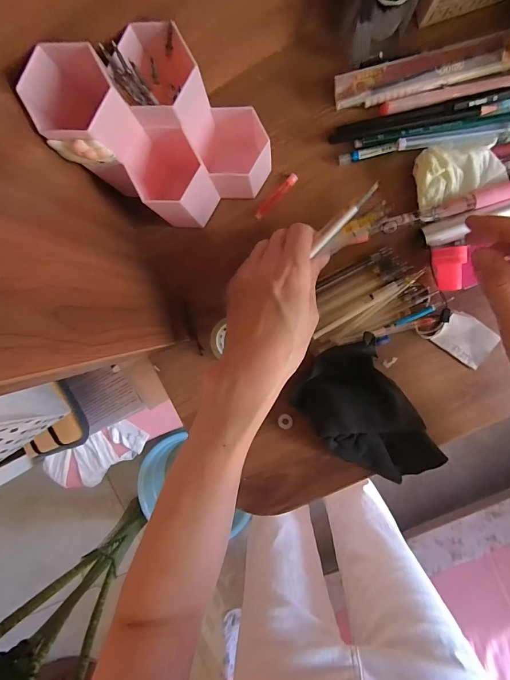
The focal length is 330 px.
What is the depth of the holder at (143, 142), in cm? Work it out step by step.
Endpoints: (40, 42), (207, 223)
Actual span ≈ 19.8 cm
Apparent span = √((207 - 40)² + (223 - 42)²) = 246 px
Distance = focal length · actual span / apparent span = 330 · 19.8 / 246 = 26.6 cm
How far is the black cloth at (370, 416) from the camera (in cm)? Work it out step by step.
Endpoints: (320, 353), (400, 483)
Actual span ≈ 14.1 cm
Apparent span = √((400 - 320)² + (483 - 353)²) = 153 px
Distance = focal length · actual span / apparent span = 330 · 14.1 / 153 = 30.4 cm
